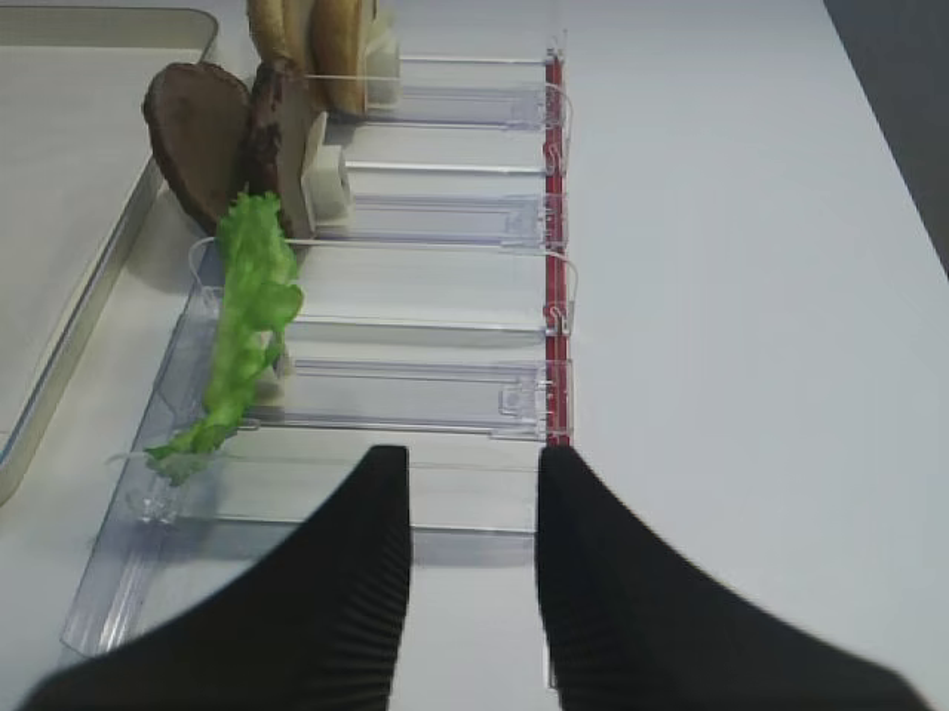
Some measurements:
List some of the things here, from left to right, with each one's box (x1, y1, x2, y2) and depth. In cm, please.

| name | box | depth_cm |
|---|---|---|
| white tray | [0, 6, 218, 504] | 42.0 |
| green lettuce leaf | [147, 193, 302, 471] | 25.2 |
| bread bun | [246, 0, 328, 110] | 38.3 |
| bread bun | [310, 0, 377, 116] | 39.0 |

